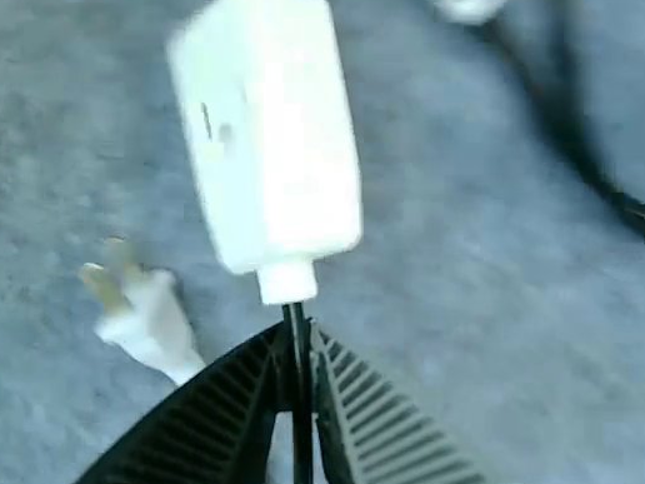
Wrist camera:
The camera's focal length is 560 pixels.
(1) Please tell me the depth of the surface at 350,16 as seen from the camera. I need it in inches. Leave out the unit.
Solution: 5.0
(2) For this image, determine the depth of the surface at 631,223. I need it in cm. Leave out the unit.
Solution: 14.7
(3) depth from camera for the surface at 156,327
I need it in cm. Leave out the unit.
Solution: 15.6
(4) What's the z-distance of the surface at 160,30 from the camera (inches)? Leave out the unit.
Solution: 5.0
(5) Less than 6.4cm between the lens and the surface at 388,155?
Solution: Nope.
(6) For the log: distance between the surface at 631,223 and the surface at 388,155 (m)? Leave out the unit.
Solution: 0.066
